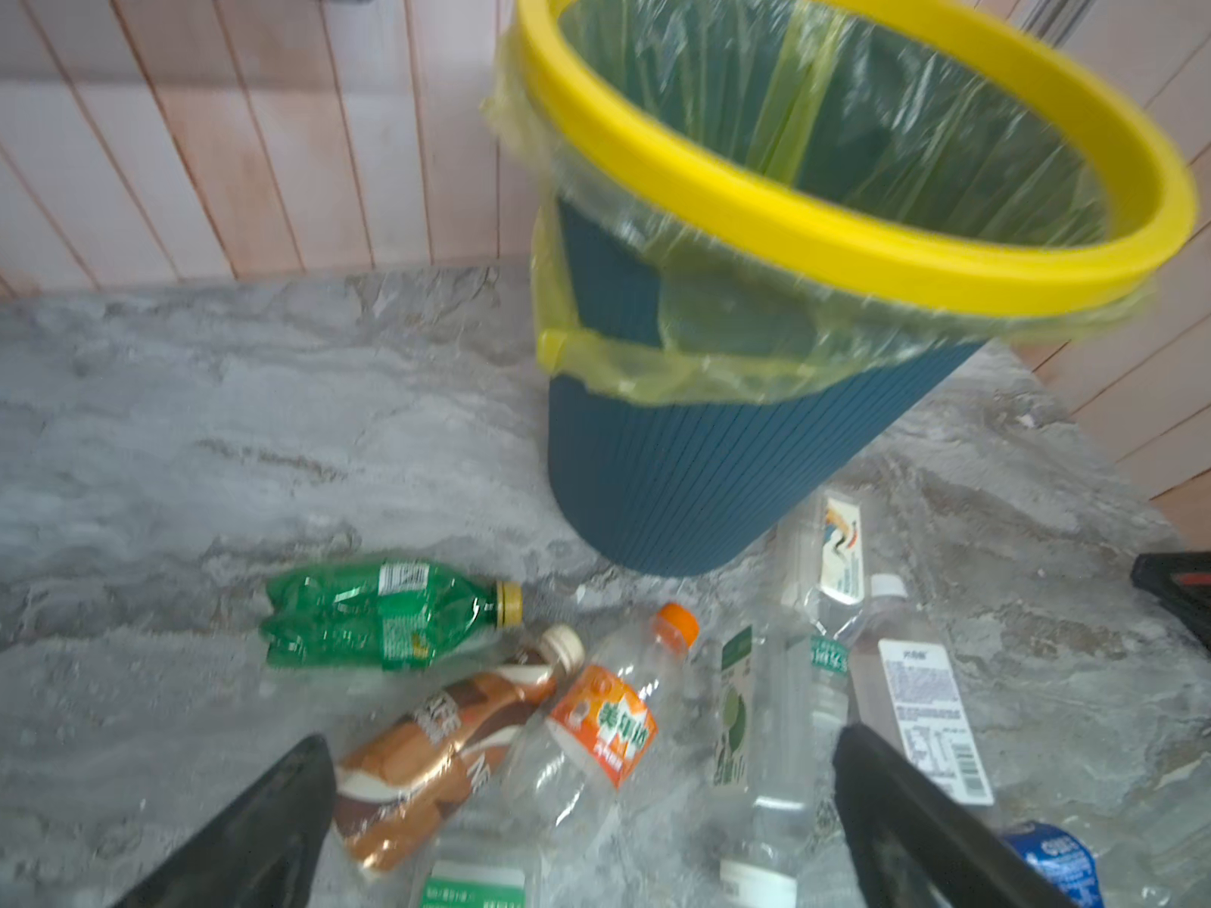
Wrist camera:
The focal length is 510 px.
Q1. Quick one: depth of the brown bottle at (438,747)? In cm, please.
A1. around 27.5 centimeters

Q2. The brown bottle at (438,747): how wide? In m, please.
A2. around 0.052 meters

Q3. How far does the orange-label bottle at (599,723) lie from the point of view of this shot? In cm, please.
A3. around 29.1 centimeters

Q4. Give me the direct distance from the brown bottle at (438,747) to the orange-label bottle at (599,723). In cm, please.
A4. around 8.9 centimeters

